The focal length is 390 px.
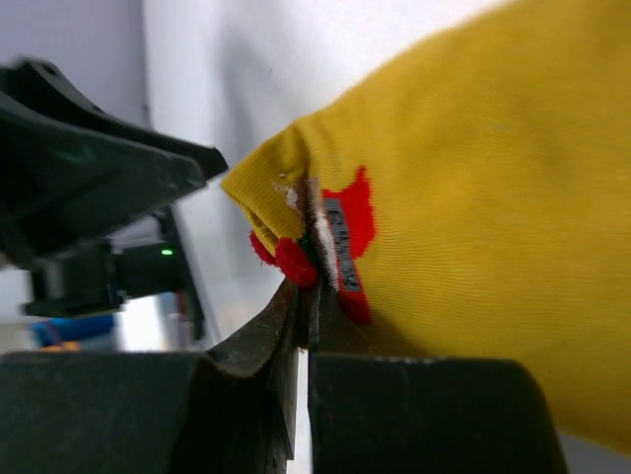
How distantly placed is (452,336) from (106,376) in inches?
3.14

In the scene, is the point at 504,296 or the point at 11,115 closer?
the point at 504,296

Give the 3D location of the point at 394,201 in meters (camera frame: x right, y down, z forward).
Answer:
(0.018, -0.009, 0.100)

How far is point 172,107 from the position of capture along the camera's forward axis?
1.280 ft

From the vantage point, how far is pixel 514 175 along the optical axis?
0.08m

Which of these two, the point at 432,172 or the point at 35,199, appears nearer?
the point at 432,172

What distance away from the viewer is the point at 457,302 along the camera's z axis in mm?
90

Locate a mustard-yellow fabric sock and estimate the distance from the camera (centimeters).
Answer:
(473, 178), 8.4 centimeters

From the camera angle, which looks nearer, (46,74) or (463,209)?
(463,209)

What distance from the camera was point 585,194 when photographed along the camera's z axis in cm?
6.8

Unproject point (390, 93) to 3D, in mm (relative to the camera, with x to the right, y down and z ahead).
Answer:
(18, -37, 101)

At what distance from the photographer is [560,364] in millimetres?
74

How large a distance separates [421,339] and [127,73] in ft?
2.06

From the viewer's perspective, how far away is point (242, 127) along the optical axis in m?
0.22

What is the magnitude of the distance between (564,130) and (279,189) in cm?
8.8

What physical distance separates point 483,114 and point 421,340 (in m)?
0.06

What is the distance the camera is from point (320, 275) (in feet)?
0.43

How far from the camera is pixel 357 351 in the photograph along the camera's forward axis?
0.08 m
